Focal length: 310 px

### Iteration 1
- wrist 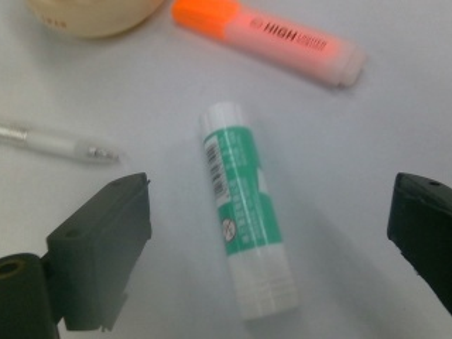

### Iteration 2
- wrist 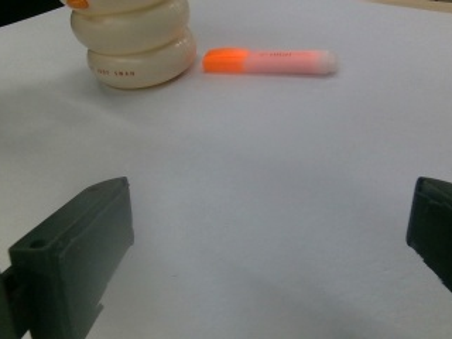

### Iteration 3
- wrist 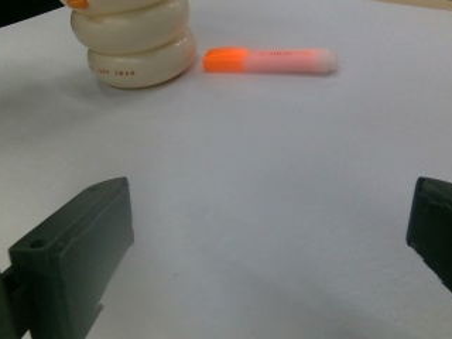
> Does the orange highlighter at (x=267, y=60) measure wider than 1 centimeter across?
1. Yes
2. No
1.
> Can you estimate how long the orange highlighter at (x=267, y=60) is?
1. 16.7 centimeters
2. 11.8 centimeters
2.
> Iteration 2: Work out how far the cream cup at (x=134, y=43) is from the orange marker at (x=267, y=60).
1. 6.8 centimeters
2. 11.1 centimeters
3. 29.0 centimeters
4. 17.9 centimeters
2.
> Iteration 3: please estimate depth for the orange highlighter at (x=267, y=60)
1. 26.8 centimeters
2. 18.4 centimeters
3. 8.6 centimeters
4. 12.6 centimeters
1.
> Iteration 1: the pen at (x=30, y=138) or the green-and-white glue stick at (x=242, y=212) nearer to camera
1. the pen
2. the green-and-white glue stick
2.
